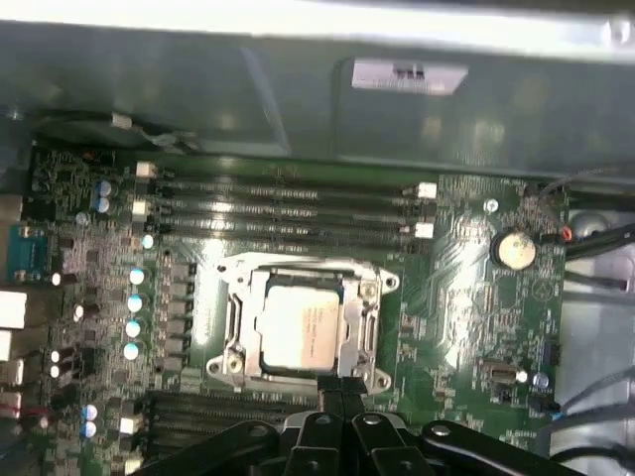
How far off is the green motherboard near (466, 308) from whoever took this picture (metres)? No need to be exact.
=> 0.22 metres
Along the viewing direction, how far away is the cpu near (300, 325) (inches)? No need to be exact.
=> 8 inches
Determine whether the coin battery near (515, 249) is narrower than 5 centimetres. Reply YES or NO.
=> YES
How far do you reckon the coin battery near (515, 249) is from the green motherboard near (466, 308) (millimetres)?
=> 42 millimetres
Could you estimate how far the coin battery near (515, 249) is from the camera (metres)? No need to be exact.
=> 0.21 metres
